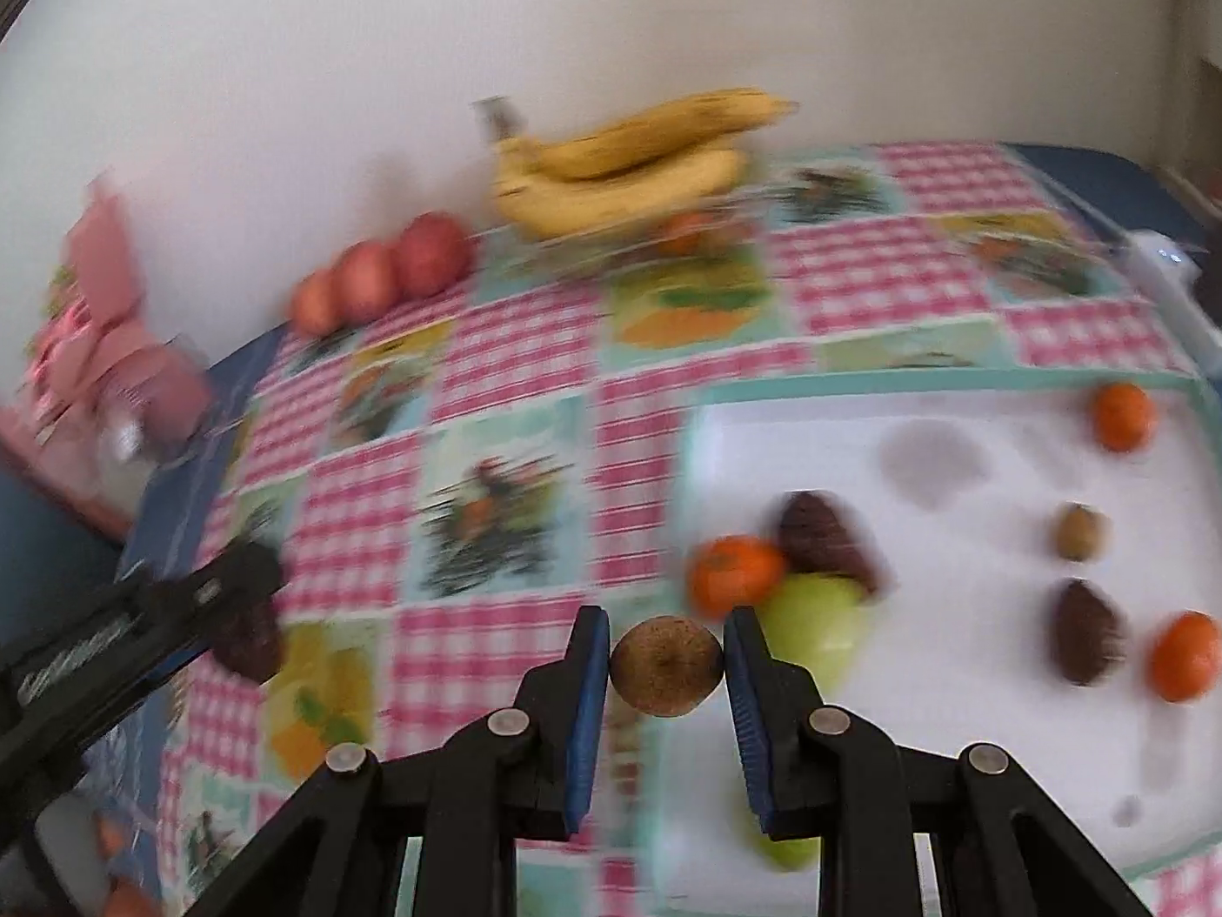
Edge to edge, the small round brown fruit seen at column 664, row 666 spans 1.0in.
The range from the camera to the small round brown fruit seen at column 664, row 666 is 4.5in.
The real-world distance between the white tray seen at column 950, row 670 and the green fruit seen at column 810, row 619 is approximately 2.7in.
The white tray is at a depth of 7.1in.
